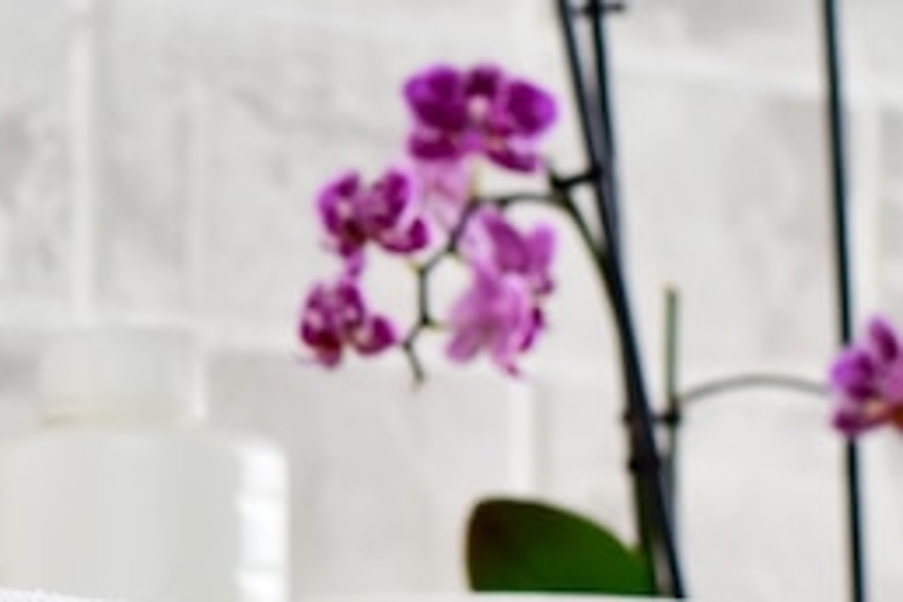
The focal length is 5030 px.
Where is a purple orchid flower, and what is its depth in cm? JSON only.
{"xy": [502, 292], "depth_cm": 136.6}
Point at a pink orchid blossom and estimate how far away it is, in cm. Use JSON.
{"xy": [477, 117], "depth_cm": 135.3}
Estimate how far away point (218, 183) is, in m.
1.457
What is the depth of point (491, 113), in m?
1.350
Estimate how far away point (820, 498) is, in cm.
155.8
